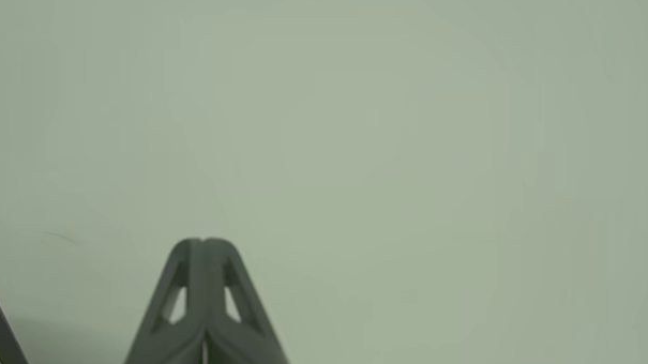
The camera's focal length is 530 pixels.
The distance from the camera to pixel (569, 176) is 61 cm.
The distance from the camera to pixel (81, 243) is 63 cm.
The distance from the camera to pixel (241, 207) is 62 cm.
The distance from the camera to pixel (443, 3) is 51 cm.
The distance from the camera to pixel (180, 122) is 55 cm.
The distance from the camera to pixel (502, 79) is 55 cm.
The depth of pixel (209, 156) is 58 cm.
